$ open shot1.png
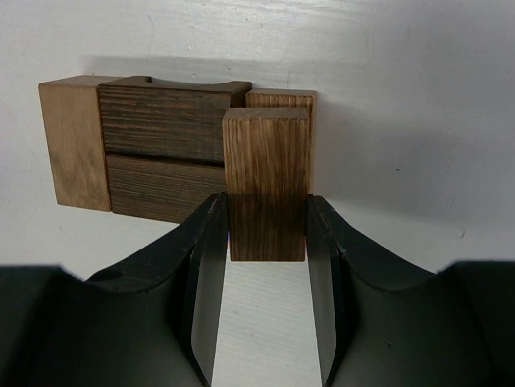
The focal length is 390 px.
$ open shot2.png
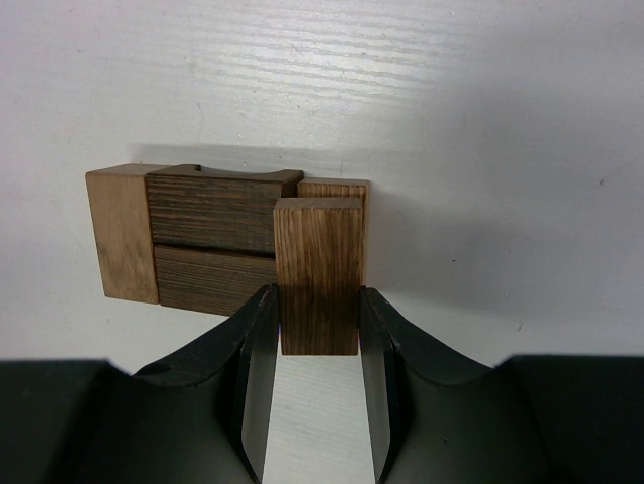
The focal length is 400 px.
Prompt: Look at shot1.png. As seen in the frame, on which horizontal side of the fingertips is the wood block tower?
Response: left

